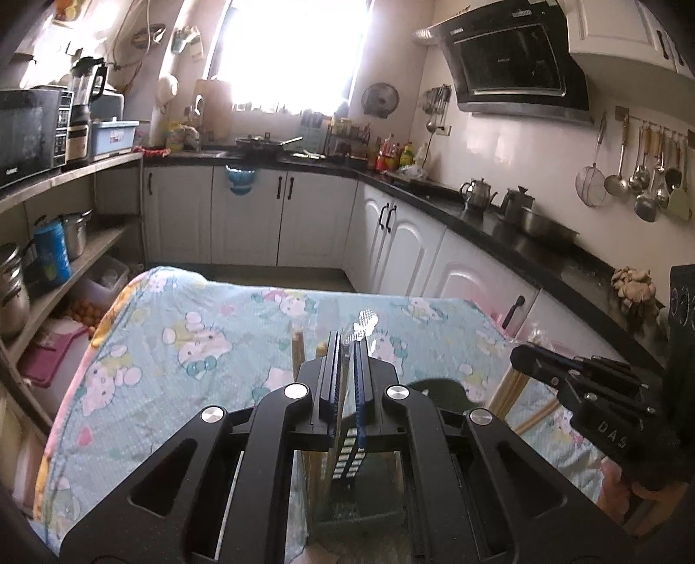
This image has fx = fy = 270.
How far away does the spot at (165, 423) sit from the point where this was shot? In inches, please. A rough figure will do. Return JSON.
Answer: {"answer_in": 9}
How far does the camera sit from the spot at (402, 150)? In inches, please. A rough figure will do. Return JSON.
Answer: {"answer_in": 68}
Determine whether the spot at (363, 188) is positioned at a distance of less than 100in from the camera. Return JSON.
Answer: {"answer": true}
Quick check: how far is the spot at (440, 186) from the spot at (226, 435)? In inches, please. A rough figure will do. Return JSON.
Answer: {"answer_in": 48}
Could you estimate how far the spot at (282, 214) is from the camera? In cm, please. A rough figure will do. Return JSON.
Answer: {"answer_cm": 145}
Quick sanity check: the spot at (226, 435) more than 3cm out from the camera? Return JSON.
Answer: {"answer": true}
